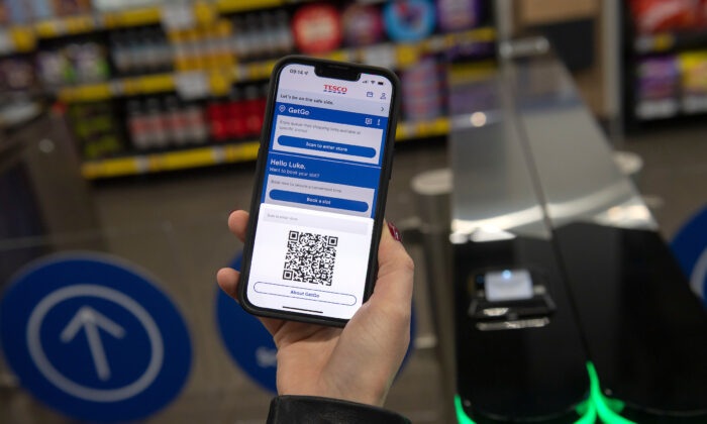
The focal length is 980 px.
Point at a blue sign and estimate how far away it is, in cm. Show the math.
Location: (255, 339)
Edges: (218, 329), (402, 365)
Size in the image = √((402 − 218)² + (365 − 329)²) = 187 px
Real size ≈ 23.1 cm
Depth = focal length × real size / size in the image = 980 × 23.1 / 187 = 121.1 cm
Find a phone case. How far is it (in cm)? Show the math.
Location: (261, 179)
Edges: (287, 318), (347, 64)
Size in the image = √((347 − 287)² + (318 − 64)²) = 261 px
Real size ≈ 14.9 cm
Depth = focal length × real size / size in the image = 980 × 14.9 / 261 = 55.9 cm
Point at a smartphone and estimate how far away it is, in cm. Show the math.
Location: (318, 191)
Edges: (298, 320), (340, 64)
Size in the image = √((340 − 298)² + (320 − 64)²) = 259 px
Real size ≈ 14.8 cm
Depth = focal length × real size / size in the image = 980 × 14.8 / 259 = 56.0 cm
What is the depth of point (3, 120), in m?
1.635
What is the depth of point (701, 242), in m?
1.136
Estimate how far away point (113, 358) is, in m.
1.299
